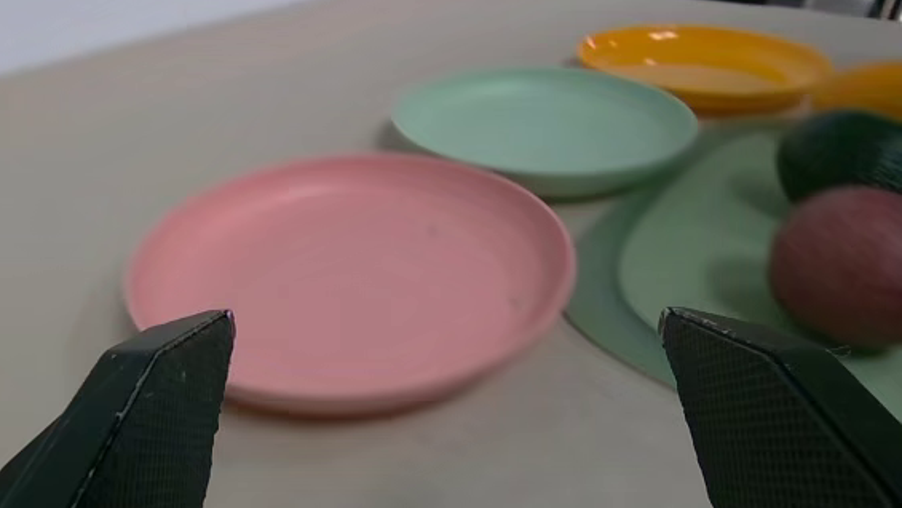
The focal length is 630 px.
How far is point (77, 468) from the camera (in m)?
0.060
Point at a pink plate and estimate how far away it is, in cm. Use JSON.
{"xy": [382, 280], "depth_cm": 28.1}
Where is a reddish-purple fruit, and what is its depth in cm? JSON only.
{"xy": [835, 256], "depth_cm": 22.0}
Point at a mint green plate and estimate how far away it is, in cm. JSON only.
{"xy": [620, 117], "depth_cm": 42.3}
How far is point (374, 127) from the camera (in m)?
0.426
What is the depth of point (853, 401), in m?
0.067
